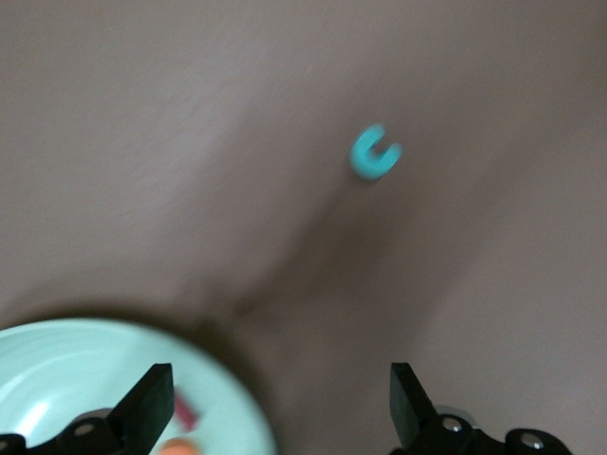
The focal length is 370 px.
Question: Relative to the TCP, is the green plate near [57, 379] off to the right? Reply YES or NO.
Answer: NO

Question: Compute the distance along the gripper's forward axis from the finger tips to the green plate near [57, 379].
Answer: 3.2 centimetres ahead.

